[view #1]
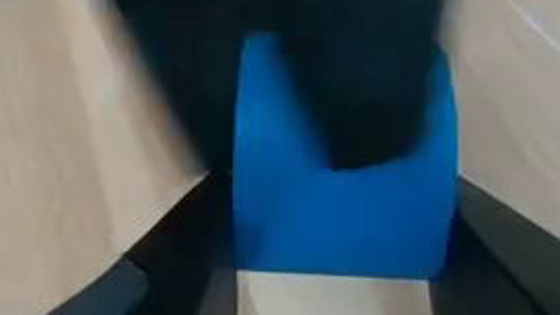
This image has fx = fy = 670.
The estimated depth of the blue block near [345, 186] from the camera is 9 cm.
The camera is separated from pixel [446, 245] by 9 cm.
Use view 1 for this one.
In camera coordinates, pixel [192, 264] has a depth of 7 cm.
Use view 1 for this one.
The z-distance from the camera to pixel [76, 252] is 26 cm.
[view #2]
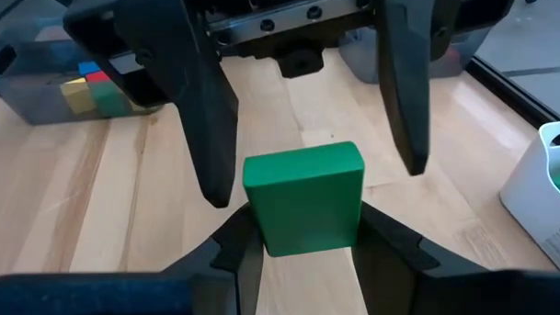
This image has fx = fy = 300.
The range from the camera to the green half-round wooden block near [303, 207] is 8 cm.
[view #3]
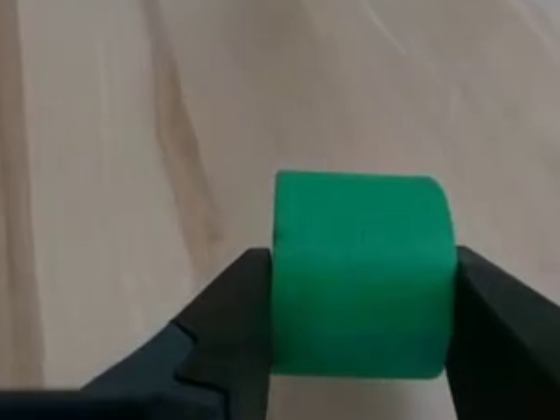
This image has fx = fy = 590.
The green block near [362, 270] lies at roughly 9 cm from the camera.
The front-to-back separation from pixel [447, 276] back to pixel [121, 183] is 7 cm.
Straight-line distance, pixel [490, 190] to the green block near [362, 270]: 8 cm.
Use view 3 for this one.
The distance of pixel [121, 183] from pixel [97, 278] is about 3 cm.
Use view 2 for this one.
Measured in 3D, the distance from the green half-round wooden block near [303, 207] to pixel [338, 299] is 19 cm.
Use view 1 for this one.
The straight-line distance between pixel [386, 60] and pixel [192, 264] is 3 cm.
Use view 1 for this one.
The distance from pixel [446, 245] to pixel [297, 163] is 2 cm.
